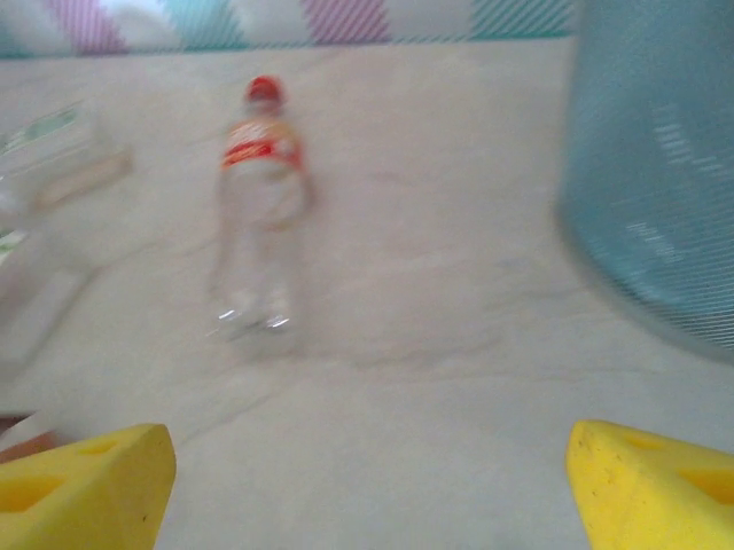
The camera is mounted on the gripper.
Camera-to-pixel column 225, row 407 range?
27 centimeters.

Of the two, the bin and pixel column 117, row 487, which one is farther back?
The bin.

